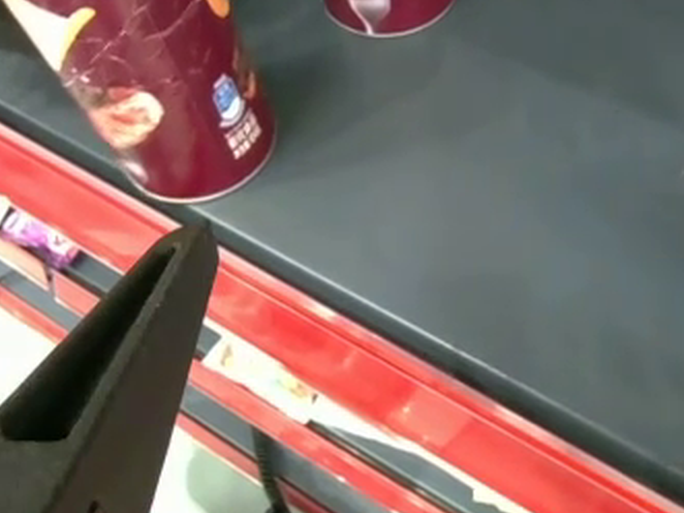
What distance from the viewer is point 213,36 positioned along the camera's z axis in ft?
0.725

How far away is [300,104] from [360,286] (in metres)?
0.096

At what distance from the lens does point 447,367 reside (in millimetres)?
231

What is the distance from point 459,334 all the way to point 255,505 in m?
0.961

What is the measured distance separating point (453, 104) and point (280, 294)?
11.1cm

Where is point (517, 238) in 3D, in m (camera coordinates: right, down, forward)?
(0.066, -0.006, 0.250)

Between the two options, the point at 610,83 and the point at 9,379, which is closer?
the point at 610,83

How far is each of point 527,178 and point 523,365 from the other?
0.079 meters

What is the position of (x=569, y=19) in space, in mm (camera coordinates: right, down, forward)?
(104, -109, 303)

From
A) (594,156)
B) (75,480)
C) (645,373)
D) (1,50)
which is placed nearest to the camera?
(75,480)

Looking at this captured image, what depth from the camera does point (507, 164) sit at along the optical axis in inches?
10.55

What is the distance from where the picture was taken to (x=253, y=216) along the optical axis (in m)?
0.271

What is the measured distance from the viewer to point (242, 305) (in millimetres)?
270

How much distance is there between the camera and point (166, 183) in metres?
0.263

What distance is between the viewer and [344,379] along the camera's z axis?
25.4 cm

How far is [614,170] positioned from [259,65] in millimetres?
166

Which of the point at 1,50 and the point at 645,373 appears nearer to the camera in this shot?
the point at 645,373

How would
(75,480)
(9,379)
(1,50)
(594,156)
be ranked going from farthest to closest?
1. (9,379)
2. (1,50)
3. (594,156)
4. (75,480)

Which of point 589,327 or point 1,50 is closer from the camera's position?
point 589,327

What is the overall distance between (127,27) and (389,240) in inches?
4.48

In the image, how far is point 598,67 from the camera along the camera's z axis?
0.943 feet

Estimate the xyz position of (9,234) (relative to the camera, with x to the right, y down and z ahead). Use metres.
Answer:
(-0.380, -0.024, 0.823)

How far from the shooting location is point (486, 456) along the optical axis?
22.9 centimetres
